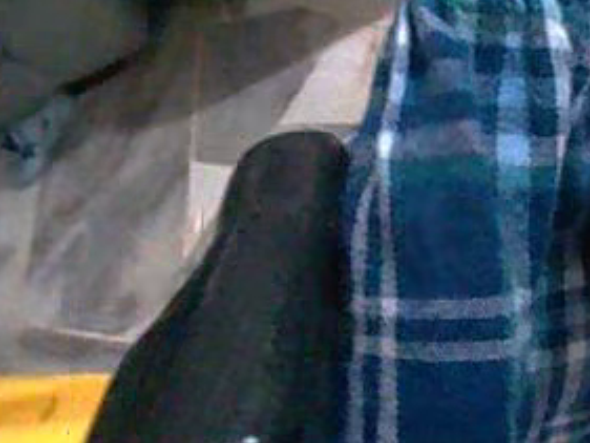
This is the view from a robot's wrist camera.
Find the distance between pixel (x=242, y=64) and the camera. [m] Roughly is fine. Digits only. 1.09
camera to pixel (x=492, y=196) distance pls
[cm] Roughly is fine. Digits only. 7
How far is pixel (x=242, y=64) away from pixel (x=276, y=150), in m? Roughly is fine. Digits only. 1.03
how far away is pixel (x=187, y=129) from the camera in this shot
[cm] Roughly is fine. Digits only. 111
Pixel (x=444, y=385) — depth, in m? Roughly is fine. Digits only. 0.07
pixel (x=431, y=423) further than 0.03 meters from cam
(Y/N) Y
